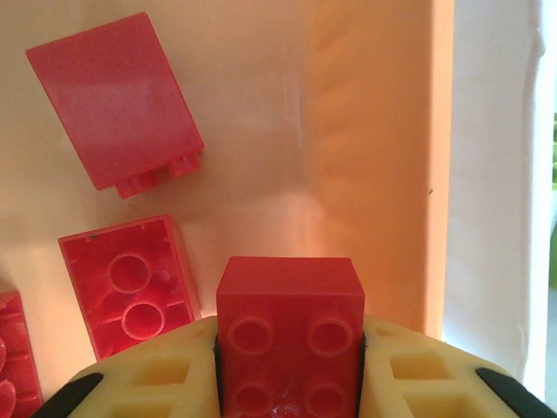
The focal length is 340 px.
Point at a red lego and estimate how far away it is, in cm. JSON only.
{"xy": [107, 78], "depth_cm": 8.9}
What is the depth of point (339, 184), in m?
0.122
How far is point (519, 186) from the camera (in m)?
0.085
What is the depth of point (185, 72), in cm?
12.0
